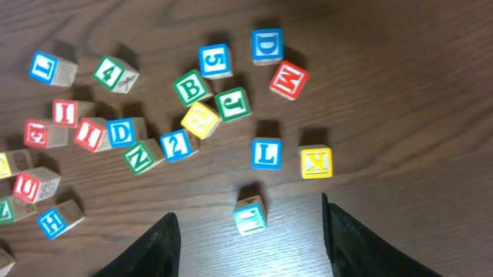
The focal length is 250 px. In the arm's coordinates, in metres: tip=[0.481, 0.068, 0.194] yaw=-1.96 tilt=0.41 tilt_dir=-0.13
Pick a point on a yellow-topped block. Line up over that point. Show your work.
Yellow-topped block: pixel (201, 120)
Where the gripper would land: (262, 164)
Offset right in the picture ≈ -0.065 m
Offset up in the picture ≈ 0.047 m
Picture right, in the arm's axes = (cos(yaw), sin(yaw)) = (cos(-1.96), sin(-1.96)) = (-0.379, -0.925)
Picture up, in the arm's axes = (-sin(yaw), cos(yaw)) = (0.925, -0.379)
Move = offset right × picture right + offset up × picture up = -0.065 × (-0.379, -0.925) + 0.047 × (0.925, -0.379) = (0.068, 0.042) m
Goal = tip + move = (0.481, 0.068) + (0.068, 0.042) = (0.549, 0.110) m
Length of the move = √(0.068² + 0.042²) = 0.080 m
Lined up before moving (within 0.02 m)? 0.080 ≥ 0.02, so no
